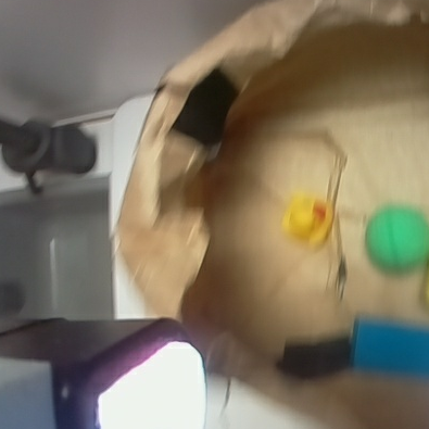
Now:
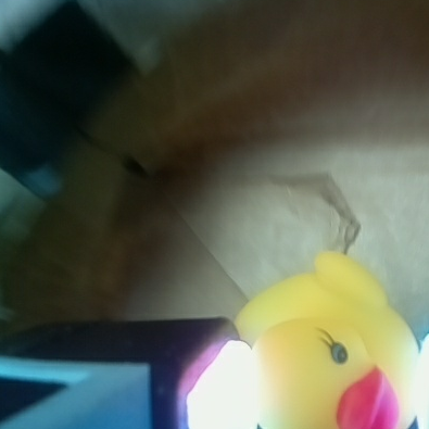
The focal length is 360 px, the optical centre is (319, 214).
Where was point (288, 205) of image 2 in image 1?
[304, 149]
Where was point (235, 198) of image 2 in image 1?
[270, 148]
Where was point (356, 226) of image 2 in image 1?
[345, 157]
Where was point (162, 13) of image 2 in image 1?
[252, 65]
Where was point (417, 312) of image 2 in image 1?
[383, 201]
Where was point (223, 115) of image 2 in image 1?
[260, 98]
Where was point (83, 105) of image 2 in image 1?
[222, 113]
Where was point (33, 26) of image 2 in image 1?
[201, 81]
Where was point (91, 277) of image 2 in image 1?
[195, 203]
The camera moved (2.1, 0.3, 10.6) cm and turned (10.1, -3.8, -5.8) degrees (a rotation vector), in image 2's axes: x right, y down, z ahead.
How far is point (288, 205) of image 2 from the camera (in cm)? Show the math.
Same point in image 1: (304, 149)
Lens distortion: small
With the camera's turn undone = (304, 149) rotated by (-10.1, 3.8, 5.8) degrees = (331, 213)
Shift in x = 331 − 288 = 43 px
Pixels from centre = 331 − 319 = 12 px
Depth = (focal length × move right − pixels from centre × move ahead) / shift = (360 × 2.1 − 12 × 10.6) / 43 = (756 − 127.2) / 43 = 628.8 / 43 = 14.6 cm
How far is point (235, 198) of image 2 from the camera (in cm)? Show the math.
Same point in image 1: (270, 148)
Lens distortion: small
With the camera's turn undone = (270, 148) rotated by (-10.1, 3.8, 5.8) degrees = (298, 209)
Shift in x = 298 − 235 = 63 px
Pixels from centre = 298 − 319 = -21 px
Depth = (focal length × move right − pixels from centre × move ahead) / shift = (360 × 2.1 − (-21) × 10.6) / 63 = (756 − (-222.6)) / 63 = 978.6 / 63 = 15.5 cm
